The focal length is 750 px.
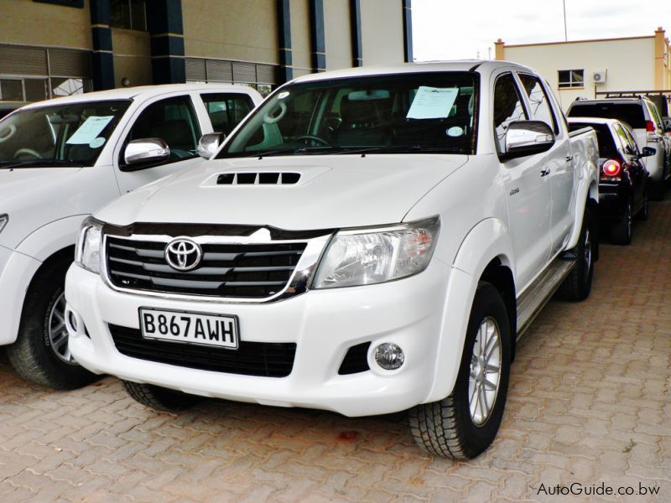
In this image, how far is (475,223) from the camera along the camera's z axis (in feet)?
10.8

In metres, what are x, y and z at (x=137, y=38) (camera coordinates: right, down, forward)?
(-5.52, -5.97, 20.91)

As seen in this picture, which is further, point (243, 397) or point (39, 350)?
point (39, 350)

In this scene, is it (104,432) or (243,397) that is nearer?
(243,397)

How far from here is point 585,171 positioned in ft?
18.9

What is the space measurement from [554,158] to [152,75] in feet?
59.9

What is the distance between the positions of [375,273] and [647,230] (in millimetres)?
8326

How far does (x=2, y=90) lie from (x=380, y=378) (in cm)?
1697

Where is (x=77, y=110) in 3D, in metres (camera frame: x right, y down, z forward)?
(-1.89, -1.03, 5.47)

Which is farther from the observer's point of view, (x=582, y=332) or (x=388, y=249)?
(x=582, y=332)

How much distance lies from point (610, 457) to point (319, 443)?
4.54ft

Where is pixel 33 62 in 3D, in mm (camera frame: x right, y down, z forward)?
(-7211, -4523, 17875)

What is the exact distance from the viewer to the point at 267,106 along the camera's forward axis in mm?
4703

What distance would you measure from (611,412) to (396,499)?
4.79ft

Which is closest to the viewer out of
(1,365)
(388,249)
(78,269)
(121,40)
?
(388,249)

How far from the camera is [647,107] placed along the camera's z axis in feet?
41.8

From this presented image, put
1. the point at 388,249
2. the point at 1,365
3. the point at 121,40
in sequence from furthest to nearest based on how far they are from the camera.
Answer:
the point at 121,40 > the point at 1,365 > the point at 388,249

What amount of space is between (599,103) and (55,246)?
10.4 m

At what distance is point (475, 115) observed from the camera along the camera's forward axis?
12.8ft

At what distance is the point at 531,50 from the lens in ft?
175

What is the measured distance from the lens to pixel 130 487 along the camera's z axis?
3375 millimetres

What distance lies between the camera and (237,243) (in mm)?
2975

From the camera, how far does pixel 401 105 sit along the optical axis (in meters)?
4.12
